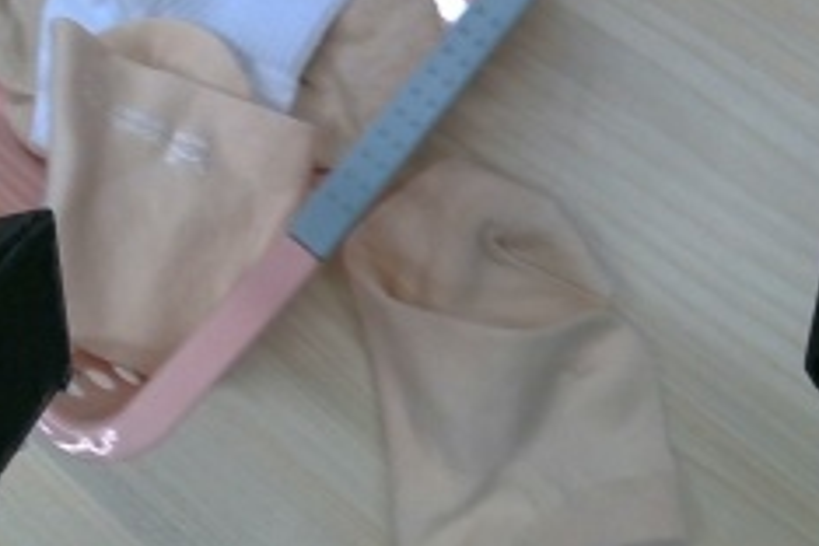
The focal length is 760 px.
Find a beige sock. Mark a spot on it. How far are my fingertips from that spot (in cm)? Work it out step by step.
Where the fingertips would meet: at (426, 229), depth: about 11.2 cm
Beige sock: at (512, 372), depth: about 22.6 cm
Ahead = object depth - fingertip depth = 22.6 - 11.2 = 11.4 cm
Right of the fingertips: about 3.5 cm
Down from the fingertips: about 4.9 cm
Straight-line distance = sqrt(ahead^2 + right^2 + down^2) = sqrt(11.4^2 + 3.5^2 + 4.9^2) = 12.9 cm
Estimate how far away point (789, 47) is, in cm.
25.0
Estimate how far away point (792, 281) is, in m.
0.235
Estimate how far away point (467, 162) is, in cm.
25.1
